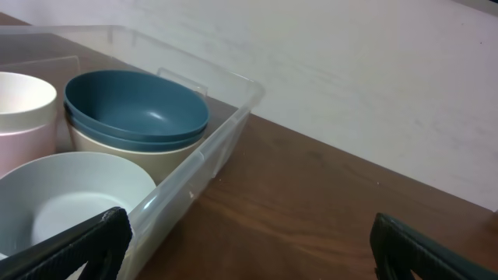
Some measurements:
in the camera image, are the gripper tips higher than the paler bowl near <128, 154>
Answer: No
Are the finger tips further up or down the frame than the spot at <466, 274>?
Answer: Up
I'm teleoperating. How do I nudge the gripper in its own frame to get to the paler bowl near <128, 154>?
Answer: Left: 4.9 inches, then down: 2.0 inches, then forward: 6.2 inches
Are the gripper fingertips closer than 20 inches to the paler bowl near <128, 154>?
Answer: Yes
